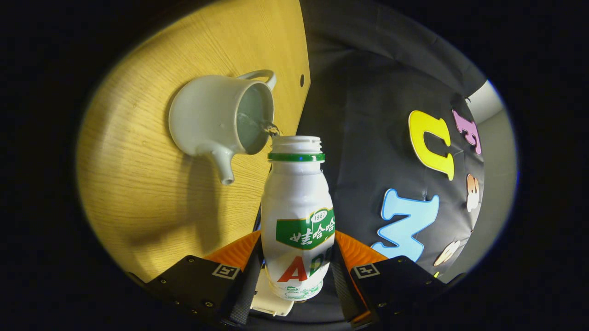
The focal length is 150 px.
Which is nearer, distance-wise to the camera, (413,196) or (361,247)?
(361,247)

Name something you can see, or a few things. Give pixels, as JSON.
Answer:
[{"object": "green neck ring", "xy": [296, 157]}, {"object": "light wooden desk", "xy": [152, 202]}, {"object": "pale ceramic teapot", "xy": [221, 122]}]

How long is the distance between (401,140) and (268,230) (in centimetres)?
48.9

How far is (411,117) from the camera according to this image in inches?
15.04

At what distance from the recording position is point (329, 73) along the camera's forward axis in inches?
19.32

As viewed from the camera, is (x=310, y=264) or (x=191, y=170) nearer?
(x=310, y=264)

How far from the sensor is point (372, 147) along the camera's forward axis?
1.301 feet

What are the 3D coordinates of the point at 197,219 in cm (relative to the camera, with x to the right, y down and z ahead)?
(-14.5, 8.3, 17.0)

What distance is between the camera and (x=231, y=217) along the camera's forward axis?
0.255 meters

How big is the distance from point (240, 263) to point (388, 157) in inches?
17.74

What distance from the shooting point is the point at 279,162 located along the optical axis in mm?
79

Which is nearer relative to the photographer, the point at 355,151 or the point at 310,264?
the point at 310,264

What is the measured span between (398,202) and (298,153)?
1.350ft

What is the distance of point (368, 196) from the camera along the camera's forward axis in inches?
14.52

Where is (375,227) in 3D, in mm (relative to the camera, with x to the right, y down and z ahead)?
(225, 187, 344)

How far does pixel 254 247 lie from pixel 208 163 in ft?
0.491

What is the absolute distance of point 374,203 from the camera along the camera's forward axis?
1.179 ft

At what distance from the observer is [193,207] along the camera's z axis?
0.161 meters
